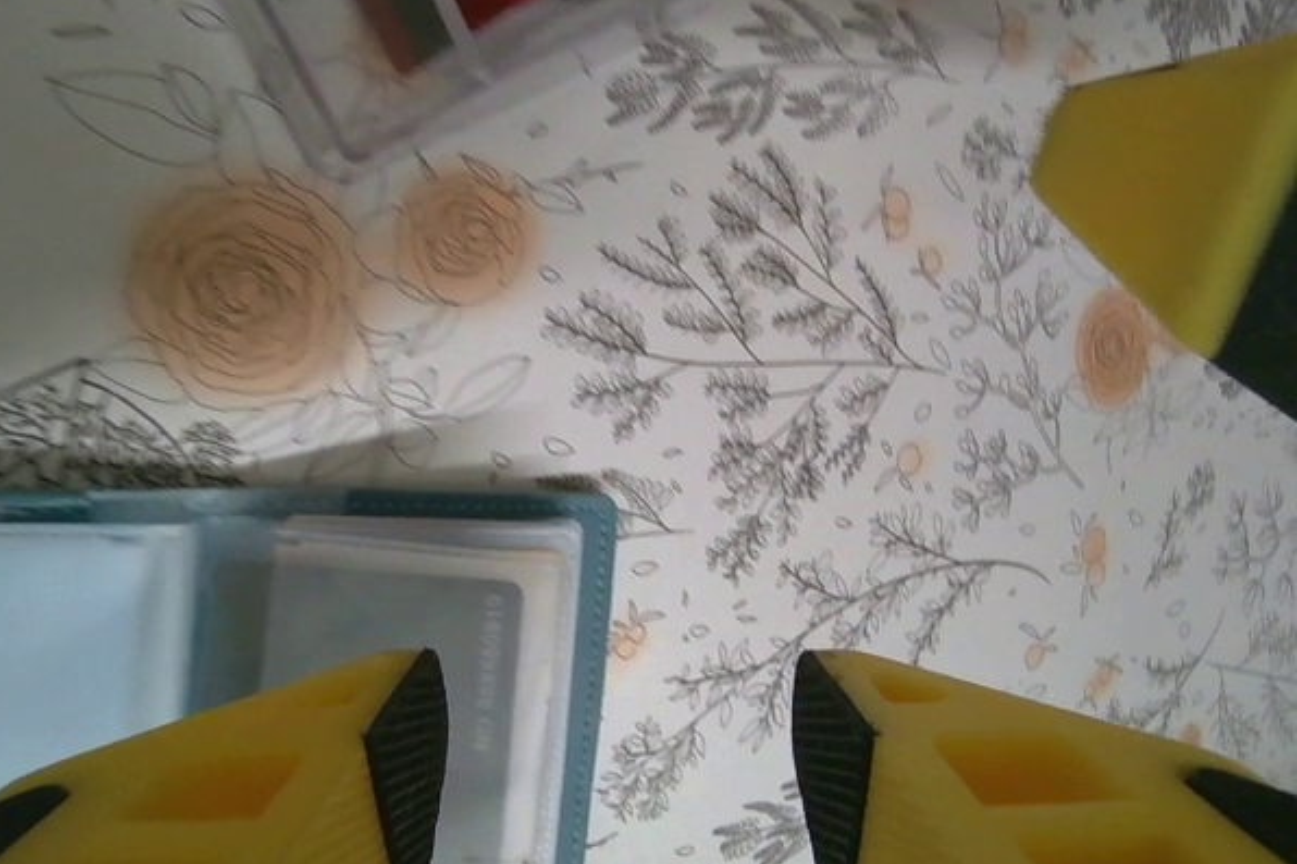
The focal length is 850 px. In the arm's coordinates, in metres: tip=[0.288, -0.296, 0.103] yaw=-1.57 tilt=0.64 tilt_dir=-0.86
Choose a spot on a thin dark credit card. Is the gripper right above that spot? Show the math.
Thin dark credit card: pixel (331, 614)
Going straight down, the gripper lands at: (435, 554)
Gap right in the image: about -0.018 m
Gap up in the image: about -0.009 m
Image right, in the arm's axes = (cos(yaw), sin(yaw)) = (cos(-1.57), sin(-1.57)) = (0.001, -1.000)
Image up, in the arm's axes = (-sin(yaw), cos(yaw)) = (1.000, 0.001)
Move = gap right * image right + gap up * image up = -0.018 * (0.001, -1.000) + (-0.009) * (1.000, 0.001) = (-0.009, 0.018) m
New position = tip + move = (0.288, -0.296) + (-0.009, 0.018) = (0.279, -0.278) m
Length of the move = sqrt((-0.009)^2 + 0.018^2) = 0.02012 m
Lined up (within 0.02 m)? 0.02012 >= 0.02, so no
